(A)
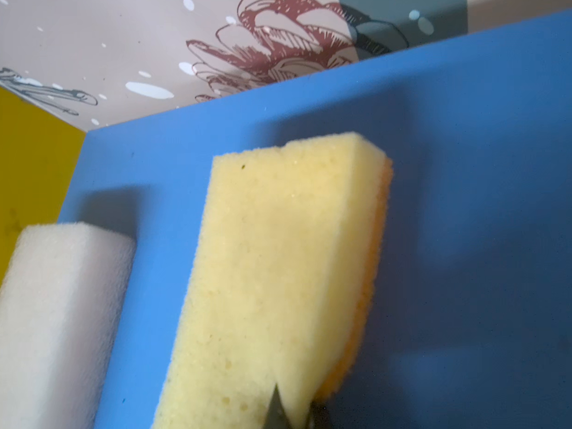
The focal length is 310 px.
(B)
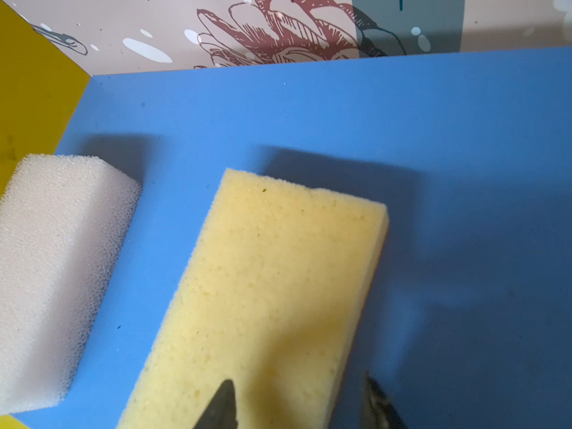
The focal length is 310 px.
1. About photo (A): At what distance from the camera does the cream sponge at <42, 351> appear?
14.3 cm.
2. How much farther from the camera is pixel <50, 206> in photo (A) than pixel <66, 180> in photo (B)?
5.8 cm.
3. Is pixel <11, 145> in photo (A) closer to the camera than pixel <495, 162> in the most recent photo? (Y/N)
N.
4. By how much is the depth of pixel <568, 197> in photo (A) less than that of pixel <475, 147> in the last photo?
3.8 cm.
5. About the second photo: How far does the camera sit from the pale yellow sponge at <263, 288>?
10.9 cm.
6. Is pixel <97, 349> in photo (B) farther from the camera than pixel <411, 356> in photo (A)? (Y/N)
Y.
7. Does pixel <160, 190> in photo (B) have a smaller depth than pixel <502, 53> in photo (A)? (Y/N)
N.
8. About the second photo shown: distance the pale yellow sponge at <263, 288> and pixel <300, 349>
2.3 cm.
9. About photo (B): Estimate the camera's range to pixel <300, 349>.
9.8 cm.
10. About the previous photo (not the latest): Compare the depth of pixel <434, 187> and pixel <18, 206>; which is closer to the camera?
Pixel <434, 187>.
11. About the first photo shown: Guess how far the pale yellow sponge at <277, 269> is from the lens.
10.0 cm.
